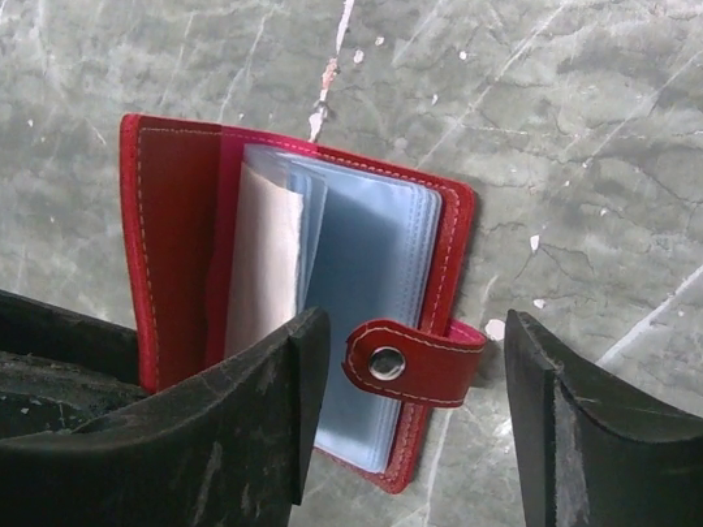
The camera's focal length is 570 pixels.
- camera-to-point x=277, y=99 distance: 200 millimetres.
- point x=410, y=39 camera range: 170 millimetres.
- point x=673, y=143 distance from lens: 133 millimetres.
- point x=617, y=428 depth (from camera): 63 millimetres.
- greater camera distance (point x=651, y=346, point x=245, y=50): Point x=245, y=50.
